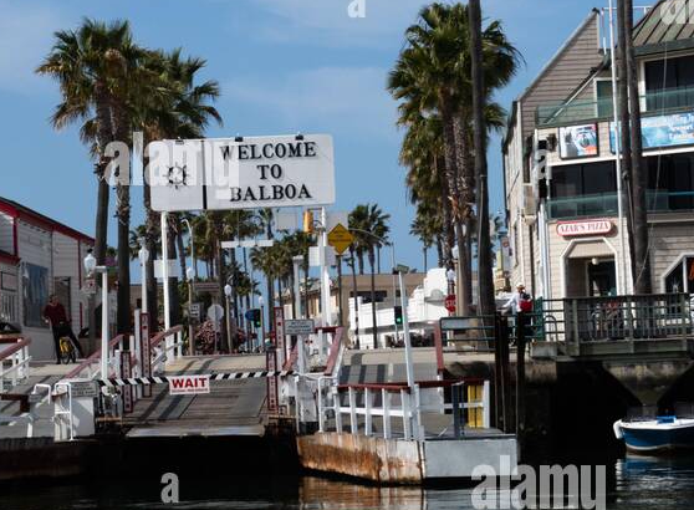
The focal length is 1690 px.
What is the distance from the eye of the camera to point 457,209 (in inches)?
2781

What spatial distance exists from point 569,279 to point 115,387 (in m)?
33.6

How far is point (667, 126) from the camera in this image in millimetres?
62696

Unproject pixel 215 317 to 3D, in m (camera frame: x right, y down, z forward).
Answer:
(-5.88, 2.83, 75.99)

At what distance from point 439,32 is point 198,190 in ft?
112

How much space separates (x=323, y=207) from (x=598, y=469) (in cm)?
743

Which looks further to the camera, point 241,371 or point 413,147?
point 413,147

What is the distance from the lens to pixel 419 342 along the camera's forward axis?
5118 cm

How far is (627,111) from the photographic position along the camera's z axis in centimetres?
5080

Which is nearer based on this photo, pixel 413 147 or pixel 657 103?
pixel 657 103

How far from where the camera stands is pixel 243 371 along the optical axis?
146 feet

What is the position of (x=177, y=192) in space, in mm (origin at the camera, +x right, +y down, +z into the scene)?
(-3447, -1277, 34341)

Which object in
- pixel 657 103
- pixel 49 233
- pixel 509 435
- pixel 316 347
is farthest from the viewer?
pixel 49 233

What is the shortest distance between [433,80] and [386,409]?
3909cm

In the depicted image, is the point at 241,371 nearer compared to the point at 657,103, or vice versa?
the point at 241,371

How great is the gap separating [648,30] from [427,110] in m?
9.37

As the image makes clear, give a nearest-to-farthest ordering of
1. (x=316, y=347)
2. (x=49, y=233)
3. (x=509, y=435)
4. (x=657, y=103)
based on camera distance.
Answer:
1. (x=509, y=435)
2. (x=316, y=347)
3. (x=657, y=103)
4. (x=49, y=233)

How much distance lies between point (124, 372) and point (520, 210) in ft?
144

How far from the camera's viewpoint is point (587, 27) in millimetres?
75247

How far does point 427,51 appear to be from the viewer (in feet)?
221

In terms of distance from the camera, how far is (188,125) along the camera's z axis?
238ft

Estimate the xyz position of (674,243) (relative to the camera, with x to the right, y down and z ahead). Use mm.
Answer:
(11683, -436, 62321)

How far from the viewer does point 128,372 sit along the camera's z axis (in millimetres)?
38498
